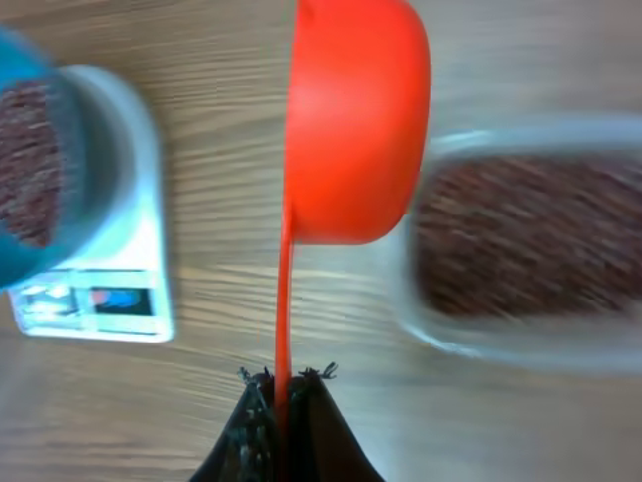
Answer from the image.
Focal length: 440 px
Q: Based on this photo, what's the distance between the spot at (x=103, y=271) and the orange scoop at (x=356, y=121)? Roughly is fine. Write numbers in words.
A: Three hundred ten millimetres.
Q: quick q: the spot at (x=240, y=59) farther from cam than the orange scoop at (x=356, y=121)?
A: Yes.
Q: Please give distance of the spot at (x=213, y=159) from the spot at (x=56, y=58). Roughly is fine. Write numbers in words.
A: One hundred seventy-one millimetres.
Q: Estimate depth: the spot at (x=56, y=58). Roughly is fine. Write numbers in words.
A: Three hundred fifty-three millimetres.
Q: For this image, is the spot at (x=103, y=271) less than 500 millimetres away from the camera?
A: Yes.
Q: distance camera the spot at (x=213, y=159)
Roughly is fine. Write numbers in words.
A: Three hundred twenty-eight millimetres.
